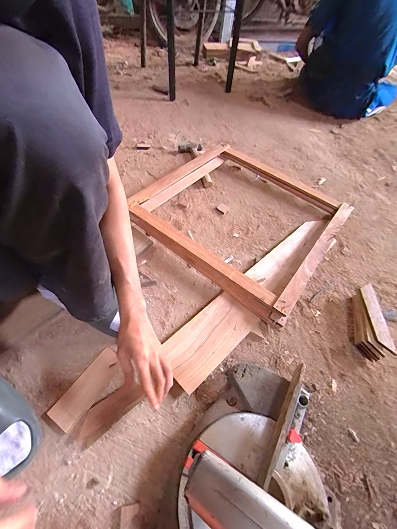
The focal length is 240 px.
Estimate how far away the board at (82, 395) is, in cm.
46.7
